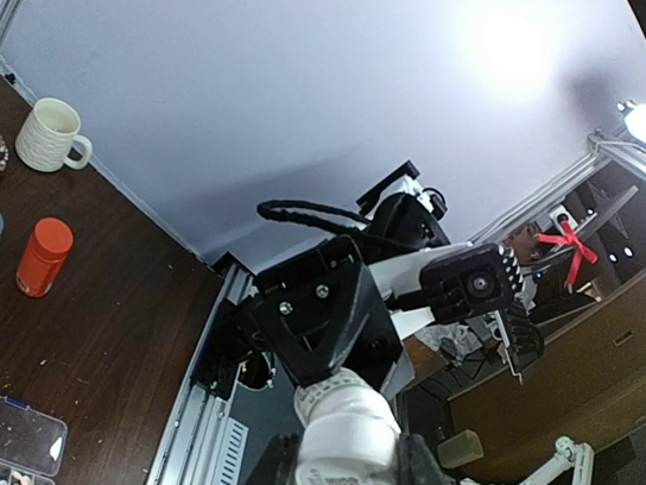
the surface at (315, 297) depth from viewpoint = 20.4 cm
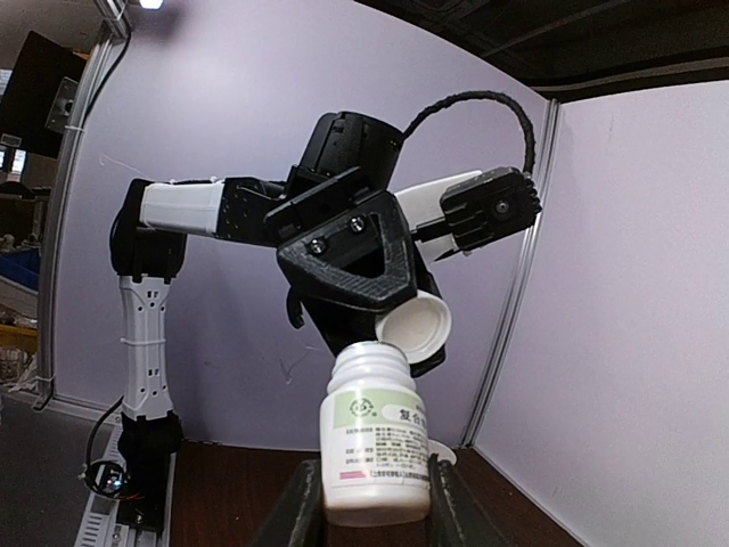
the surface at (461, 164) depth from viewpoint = 82.4 cm
